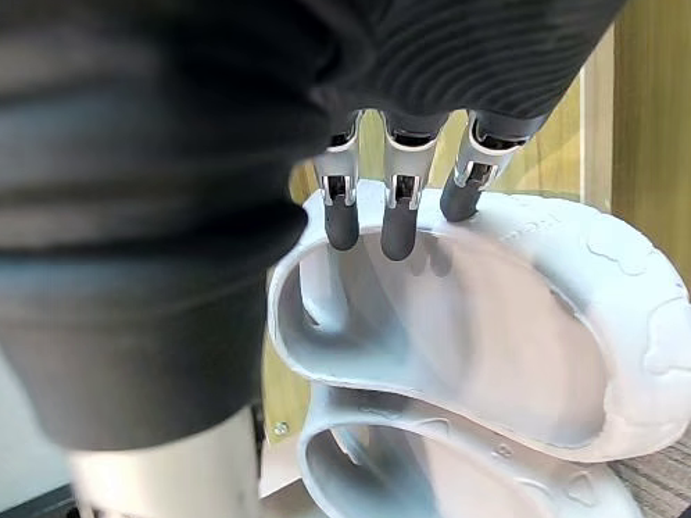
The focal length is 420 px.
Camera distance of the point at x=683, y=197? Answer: 23.1cm
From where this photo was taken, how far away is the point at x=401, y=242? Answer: 15.6cm
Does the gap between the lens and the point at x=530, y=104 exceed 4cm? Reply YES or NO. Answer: YES
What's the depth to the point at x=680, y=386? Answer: 13.0cm
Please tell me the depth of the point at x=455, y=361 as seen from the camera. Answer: 18.8cm
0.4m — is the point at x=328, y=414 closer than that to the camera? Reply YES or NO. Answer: YES
